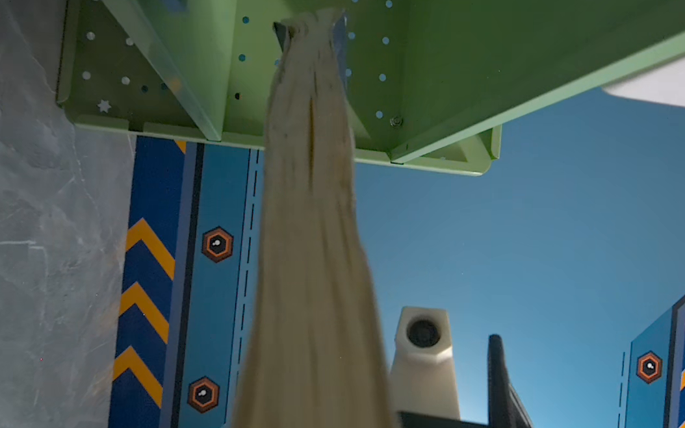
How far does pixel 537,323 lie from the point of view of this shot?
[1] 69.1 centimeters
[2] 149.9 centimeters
1
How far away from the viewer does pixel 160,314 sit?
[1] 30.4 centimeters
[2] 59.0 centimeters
2
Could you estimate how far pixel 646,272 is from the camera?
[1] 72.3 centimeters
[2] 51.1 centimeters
1
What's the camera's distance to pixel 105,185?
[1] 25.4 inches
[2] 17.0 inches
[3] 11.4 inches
2
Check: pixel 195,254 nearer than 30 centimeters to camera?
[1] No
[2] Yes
1
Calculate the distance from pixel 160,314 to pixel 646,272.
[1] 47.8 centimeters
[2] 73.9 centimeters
2
